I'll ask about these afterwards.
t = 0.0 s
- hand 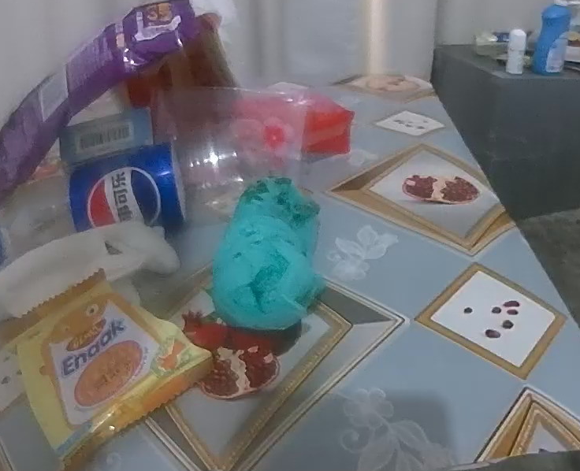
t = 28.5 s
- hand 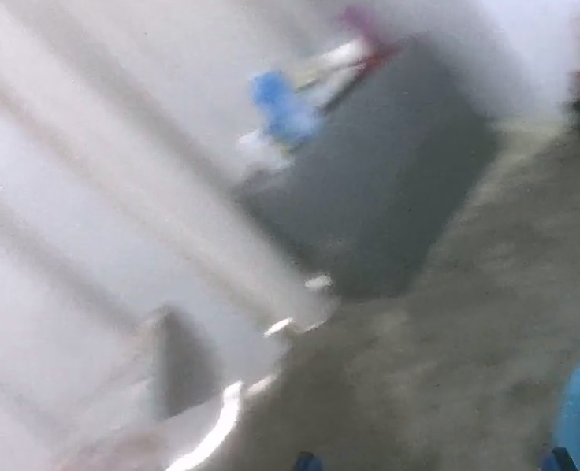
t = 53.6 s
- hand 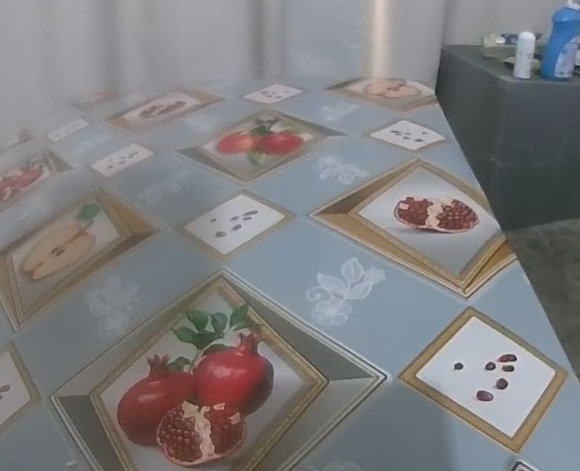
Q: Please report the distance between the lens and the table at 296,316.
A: Looks like 30.0 cm.
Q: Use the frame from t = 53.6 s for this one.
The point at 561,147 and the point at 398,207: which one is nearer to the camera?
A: The point at 398,207 is closer.
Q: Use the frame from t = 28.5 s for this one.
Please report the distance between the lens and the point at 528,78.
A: I'd say 102.5 cm.
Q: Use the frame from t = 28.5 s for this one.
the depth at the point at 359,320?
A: Looks like 107.3 cm.
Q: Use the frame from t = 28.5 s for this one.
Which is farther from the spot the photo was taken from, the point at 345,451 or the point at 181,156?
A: The point at 181,156, by depth.
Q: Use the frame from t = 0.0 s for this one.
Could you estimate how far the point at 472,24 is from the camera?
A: The camera is 120.8 cm from the point at 472,24.
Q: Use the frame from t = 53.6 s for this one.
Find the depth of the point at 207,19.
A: Looks like 107.0 cm.
